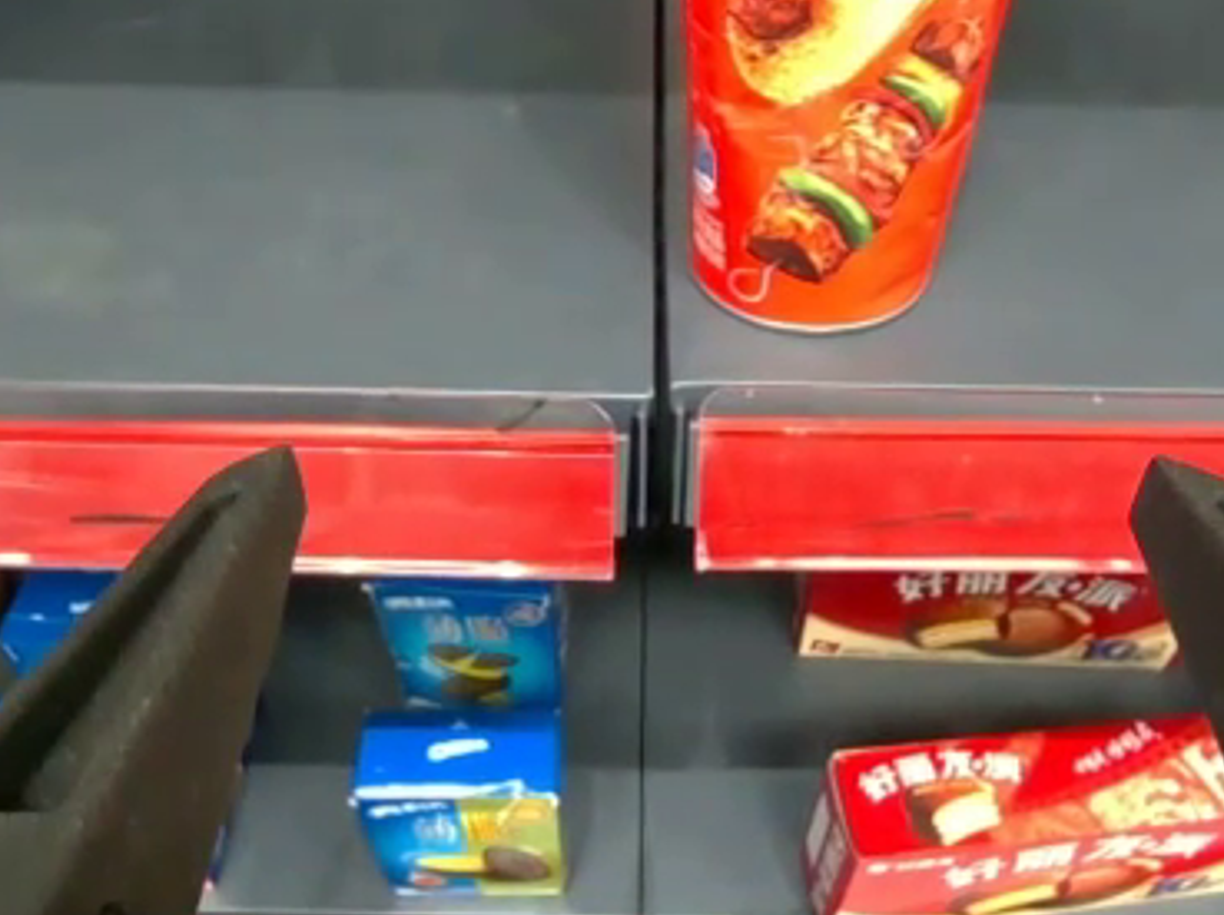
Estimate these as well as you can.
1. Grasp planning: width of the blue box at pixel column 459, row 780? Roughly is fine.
9 centimetres
